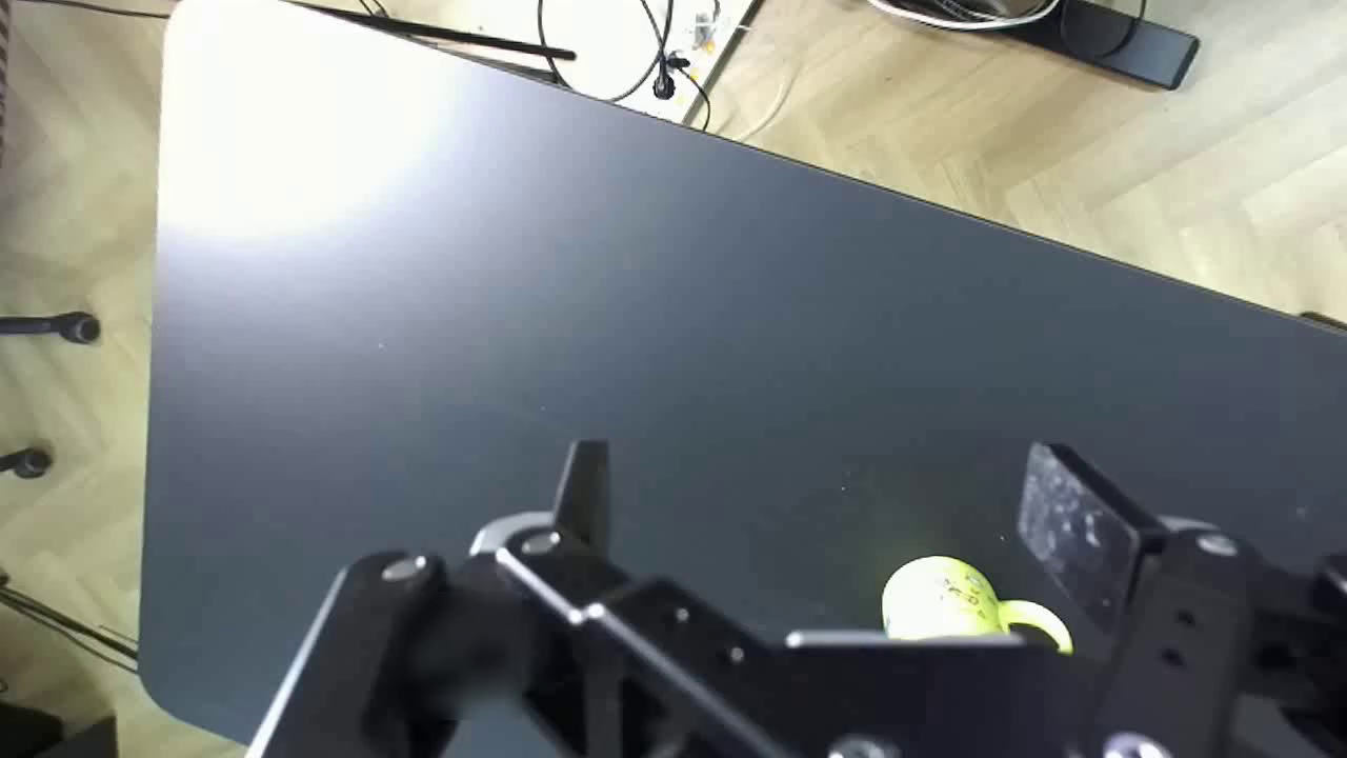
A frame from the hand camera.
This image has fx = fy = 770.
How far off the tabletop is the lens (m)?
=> 0.541 m
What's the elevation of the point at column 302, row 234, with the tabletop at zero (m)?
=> 0.000 m
